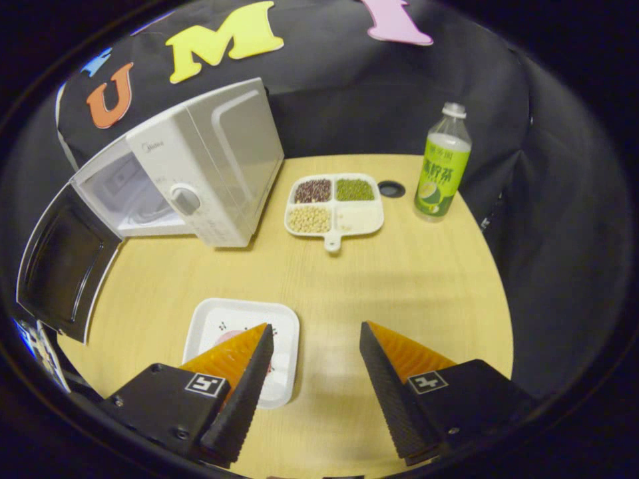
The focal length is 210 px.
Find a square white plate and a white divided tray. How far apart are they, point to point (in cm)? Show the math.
Square white plate: pixel (284, 347), depth ≈ 22.7 cm
White divided tray: pixel (335, 209), depth ≈ 34.6 cm
Difference in the image plane ≈ 21.7 cm
Depth difference = 34.6 - 22.7 = 11.9 cm
Distance = √(difference in the image plane² + depth difference²) = √(21.7² + 11.9²) = 24.7 cm
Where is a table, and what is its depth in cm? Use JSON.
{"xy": [412, 280], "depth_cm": 25.8}
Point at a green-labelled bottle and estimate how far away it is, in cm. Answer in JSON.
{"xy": [444, 163], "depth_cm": 21.5}
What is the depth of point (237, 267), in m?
0.316
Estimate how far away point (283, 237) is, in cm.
34.1
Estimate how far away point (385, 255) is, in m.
0.290
